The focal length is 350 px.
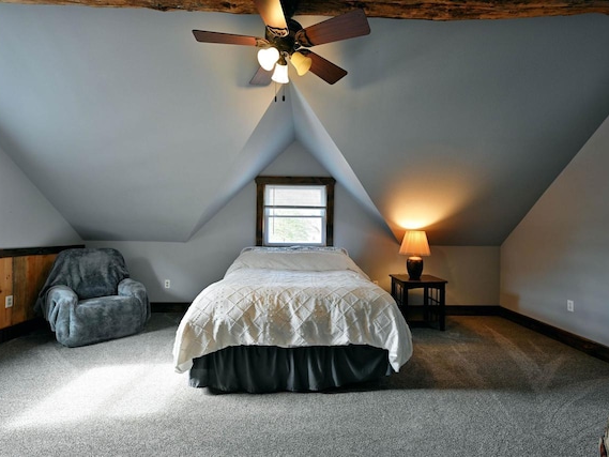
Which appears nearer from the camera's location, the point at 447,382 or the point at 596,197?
the point at 447,382

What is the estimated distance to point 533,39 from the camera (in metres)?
2.55

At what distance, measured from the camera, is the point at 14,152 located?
3.37 metres

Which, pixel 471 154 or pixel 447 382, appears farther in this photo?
pixel 471 154

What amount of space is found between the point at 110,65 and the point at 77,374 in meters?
2.37

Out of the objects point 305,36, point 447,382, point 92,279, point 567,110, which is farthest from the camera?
point 92,279

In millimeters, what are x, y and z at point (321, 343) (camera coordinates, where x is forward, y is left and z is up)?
(2369, -119, -780)

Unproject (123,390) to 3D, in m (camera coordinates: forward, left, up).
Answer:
(2.39, 1.22, -1.10)

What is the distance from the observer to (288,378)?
2.41m

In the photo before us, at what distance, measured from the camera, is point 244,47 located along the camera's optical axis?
270 cm

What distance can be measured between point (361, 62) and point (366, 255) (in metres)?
2.52

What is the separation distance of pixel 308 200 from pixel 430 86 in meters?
2.22

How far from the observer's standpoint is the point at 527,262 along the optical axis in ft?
13.4

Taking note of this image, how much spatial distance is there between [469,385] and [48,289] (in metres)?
3.90

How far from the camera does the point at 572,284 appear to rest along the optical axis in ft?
11.2

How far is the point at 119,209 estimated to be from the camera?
3994mm

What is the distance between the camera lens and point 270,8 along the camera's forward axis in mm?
1758

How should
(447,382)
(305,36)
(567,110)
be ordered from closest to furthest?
(305,36), (447,382), (567,110)

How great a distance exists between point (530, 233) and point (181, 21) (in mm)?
4151

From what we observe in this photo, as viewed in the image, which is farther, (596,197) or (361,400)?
(596,197)

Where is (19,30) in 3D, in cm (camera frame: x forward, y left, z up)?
(255, 205, 143)

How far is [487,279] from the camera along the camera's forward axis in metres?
4.60

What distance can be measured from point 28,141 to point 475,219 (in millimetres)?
4731
